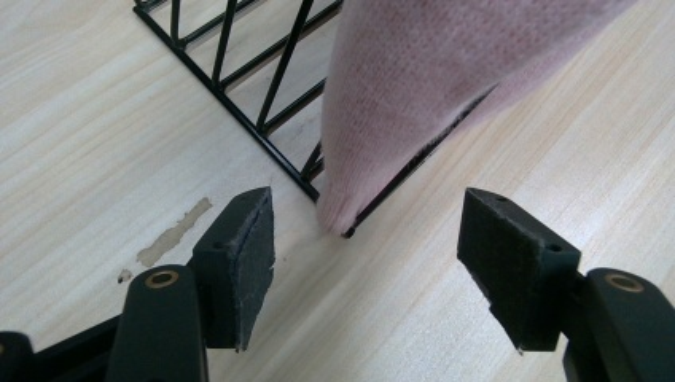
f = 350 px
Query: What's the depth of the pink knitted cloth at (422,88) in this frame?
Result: Around 0.068 m
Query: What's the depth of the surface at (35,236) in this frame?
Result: Around 0.148 m
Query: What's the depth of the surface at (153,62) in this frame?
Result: Around 0.175 m
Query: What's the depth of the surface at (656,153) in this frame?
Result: Around 0.191 m
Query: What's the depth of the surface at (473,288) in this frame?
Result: Around 0.161 m
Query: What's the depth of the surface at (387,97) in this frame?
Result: Around 0.072 m
